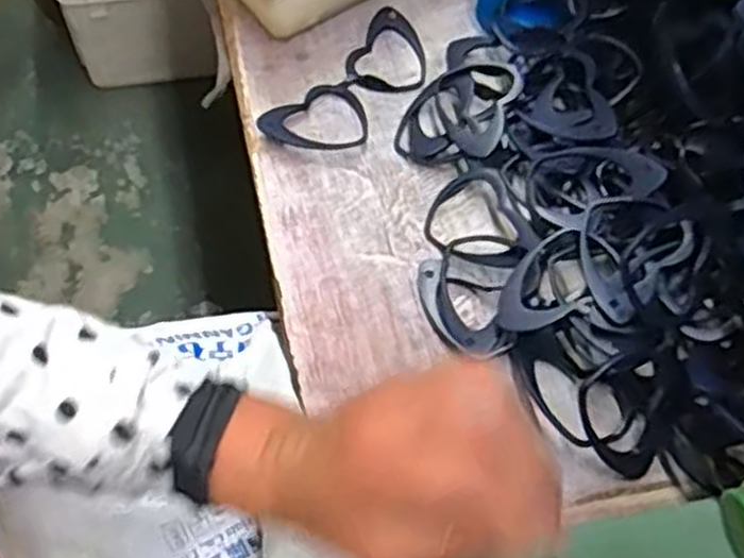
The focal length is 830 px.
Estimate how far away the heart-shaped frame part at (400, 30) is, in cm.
59.6
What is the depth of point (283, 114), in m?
0.552
